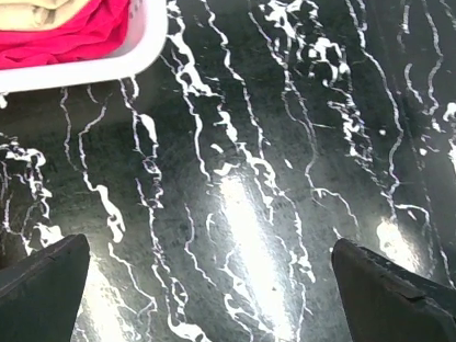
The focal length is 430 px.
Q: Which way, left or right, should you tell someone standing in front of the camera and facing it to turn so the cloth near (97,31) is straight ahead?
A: right
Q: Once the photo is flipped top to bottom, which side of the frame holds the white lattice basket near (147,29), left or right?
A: left
